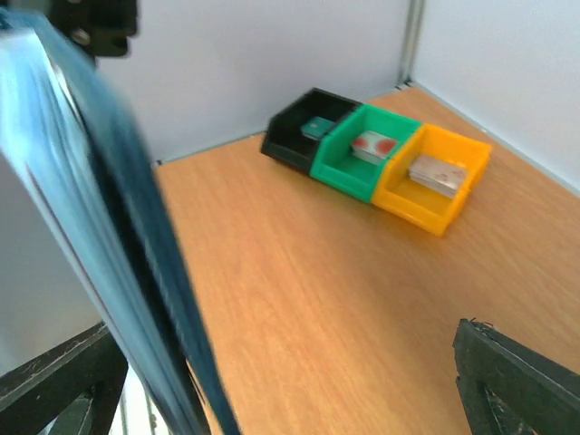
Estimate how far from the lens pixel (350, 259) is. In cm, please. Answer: It's about 54 centimeters away.
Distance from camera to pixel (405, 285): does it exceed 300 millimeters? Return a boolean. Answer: True
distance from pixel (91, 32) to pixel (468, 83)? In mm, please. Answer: 778 millimeters or so.
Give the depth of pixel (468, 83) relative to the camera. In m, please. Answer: Approximately 0.75 meters.
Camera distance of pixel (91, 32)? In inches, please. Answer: About 7 inches from the camera.
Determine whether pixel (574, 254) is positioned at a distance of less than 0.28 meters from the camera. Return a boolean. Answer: False
